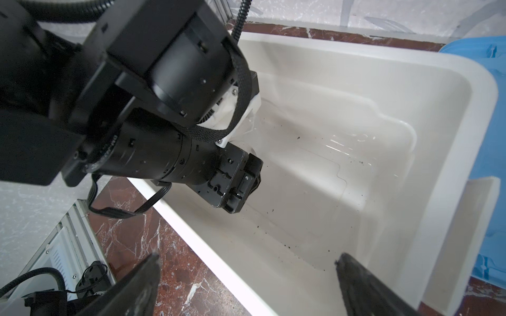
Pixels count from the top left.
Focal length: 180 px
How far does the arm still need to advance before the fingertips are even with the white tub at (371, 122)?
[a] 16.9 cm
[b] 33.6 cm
a
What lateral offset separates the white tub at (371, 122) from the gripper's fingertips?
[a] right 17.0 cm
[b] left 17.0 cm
a
